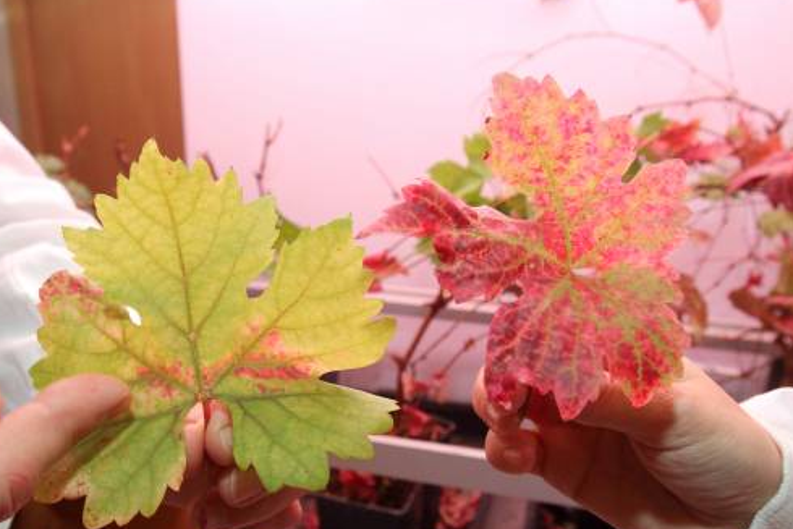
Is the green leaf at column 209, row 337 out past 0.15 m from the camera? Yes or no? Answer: Yes
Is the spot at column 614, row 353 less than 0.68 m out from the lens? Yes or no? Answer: Yes
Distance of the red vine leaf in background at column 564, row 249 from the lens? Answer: Roughly 0.313 m
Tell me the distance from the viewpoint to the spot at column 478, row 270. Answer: Roughly 0.303 m
